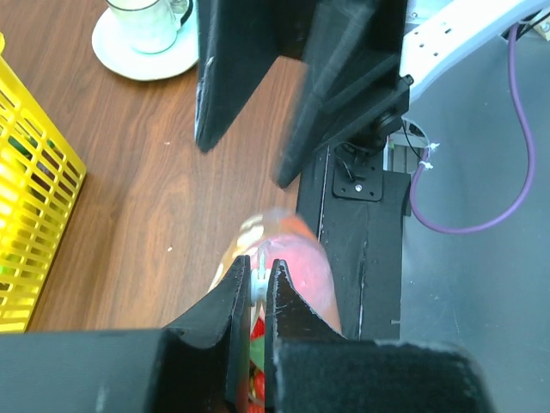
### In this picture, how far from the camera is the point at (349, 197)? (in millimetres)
476 mm

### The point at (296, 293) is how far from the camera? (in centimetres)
10.5 cm

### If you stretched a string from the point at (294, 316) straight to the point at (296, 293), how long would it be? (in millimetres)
17 mm

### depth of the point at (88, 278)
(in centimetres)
43.6 cm

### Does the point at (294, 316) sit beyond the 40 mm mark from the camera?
yes

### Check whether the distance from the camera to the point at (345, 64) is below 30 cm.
yes

